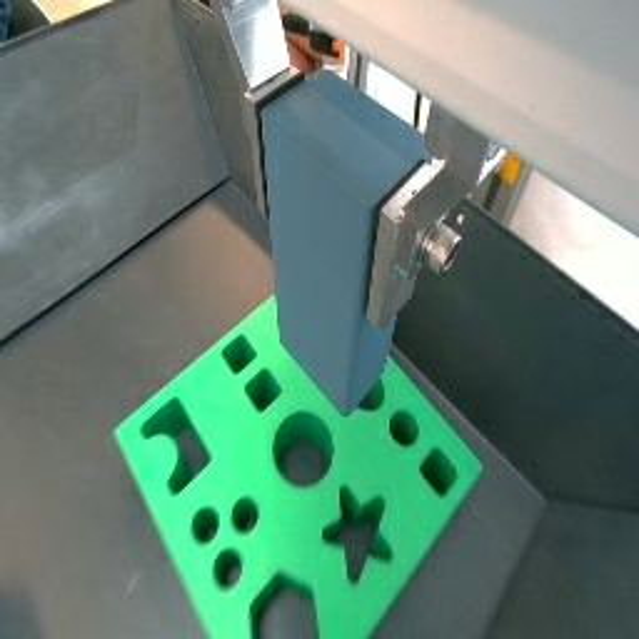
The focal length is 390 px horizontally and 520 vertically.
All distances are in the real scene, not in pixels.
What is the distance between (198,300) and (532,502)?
1.286 ft

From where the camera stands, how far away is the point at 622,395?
30.1cm

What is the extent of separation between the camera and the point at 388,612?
32.7 cm

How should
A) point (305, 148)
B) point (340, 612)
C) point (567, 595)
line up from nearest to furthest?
point (305, 148) → point (340, 612) → point (567, 595)

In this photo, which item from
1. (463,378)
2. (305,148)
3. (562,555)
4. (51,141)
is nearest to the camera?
(305,148)

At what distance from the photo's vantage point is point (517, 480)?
1.245ft

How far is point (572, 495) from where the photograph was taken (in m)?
0.352

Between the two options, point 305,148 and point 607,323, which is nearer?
point 305,148

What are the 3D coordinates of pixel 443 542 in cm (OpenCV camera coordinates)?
(11.9, 15.3, 35.3)

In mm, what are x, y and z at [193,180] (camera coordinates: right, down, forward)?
(-165, -145, 540)

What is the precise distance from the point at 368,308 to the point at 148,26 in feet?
1.741

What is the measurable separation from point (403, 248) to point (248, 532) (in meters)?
0.251

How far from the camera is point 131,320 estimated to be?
0.454 meters

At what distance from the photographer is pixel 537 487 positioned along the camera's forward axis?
37.3 centimetres

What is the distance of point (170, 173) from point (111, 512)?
0.329 m

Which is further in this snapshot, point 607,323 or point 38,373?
point 38,373

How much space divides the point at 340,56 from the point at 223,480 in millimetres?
358

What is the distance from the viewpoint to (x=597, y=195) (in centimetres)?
6.5

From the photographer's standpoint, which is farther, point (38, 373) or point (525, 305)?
point (38, 373)

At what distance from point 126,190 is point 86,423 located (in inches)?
8.94

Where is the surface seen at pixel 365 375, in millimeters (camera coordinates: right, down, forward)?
(25, 19, 180)

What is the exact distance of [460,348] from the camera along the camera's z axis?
391mm

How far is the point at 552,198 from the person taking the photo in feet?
1.307
